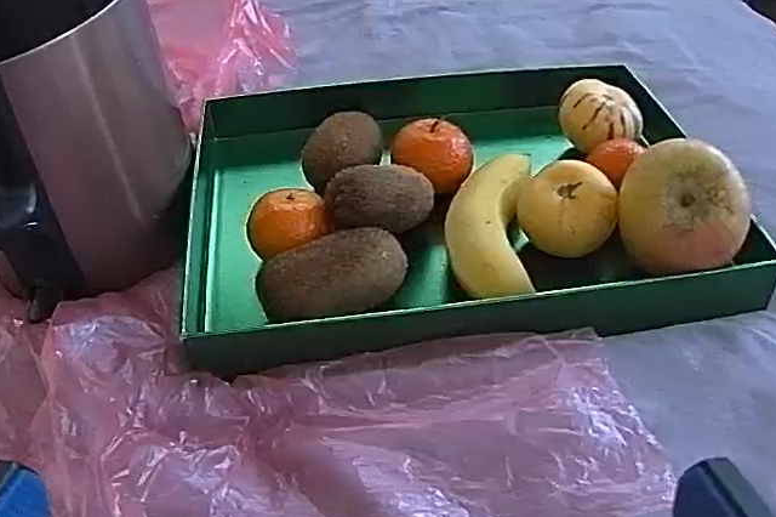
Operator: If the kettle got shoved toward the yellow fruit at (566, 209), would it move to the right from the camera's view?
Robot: yes
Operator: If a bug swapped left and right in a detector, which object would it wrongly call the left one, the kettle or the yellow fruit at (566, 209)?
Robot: the yellow fruit
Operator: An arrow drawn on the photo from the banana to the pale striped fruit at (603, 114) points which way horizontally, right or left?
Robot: right
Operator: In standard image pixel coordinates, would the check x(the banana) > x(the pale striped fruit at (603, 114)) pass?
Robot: no
